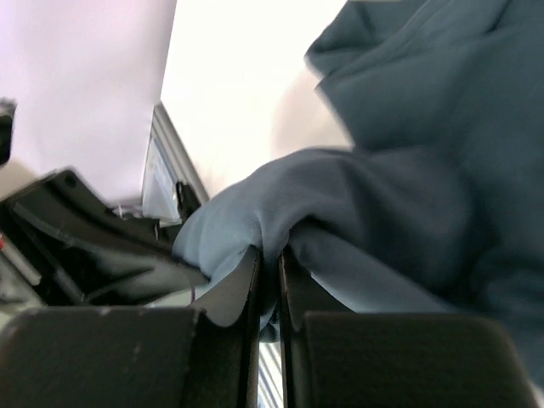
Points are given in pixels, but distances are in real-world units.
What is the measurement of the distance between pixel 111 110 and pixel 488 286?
0.671 m

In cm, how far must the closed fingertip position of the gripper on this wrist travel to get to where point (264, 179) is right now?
3.2

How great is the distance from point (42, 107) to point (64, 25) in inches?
5.91

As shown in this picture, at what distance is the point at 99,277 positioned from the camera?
22.2 centimetres

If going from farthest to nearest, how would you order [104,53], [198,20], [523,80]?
1. [104,53]
2. [198,20]
3. [523,80]

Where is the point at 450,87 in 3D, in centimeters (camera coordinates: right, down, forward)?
(11.0, -7.3, 20.3)

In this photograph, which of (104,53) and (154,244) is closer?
(154,244)

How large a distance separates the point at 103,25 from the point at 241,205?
53.4 centimetres

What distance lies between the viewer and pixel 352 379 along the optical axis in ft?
0.100

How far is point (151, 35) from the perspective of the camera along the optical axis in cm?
57.9

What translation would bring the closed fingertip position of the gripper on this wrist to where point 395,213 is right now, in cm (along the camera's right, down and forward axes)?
(6.9, -1.2, 3.3)

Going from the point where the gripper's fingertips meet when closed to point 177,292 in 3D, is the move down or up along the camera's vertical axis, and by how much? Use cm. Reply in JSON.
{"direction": "down", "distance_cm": 4.5}

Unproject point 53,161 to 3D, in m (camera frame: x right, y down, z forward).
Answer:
(-0.436, -0.088, 0.658)

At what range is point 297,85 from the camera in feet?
1.071

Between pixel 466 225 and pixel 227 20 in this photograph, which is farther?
pixel 227 20

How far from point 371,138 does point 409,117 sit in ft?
0.096

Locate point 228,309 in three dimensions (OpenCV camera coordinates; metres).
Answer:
(-0.010, 0.024, 0.075)

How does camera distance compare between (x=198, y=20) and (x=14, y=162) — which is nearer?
(x=14, y=162)

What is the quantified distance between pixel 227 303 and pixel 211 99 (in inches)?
17.52

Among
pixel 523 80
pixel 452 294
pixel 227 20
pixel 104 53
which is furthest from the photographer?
pixel 104 53

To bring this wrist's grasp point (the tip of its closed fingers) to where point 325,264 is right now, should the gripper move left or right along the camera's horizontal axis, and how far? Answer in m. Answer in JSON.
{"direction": "right", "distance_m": 0.023}

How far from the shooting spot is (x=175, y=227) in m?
0.513

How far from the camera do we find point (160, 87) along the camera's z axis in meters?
0.660

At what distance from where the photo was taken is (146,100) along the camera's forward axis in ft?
2.185

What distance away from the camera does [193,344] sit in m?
0.032

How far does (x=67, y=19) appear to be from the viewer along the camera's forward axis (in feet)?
1.642
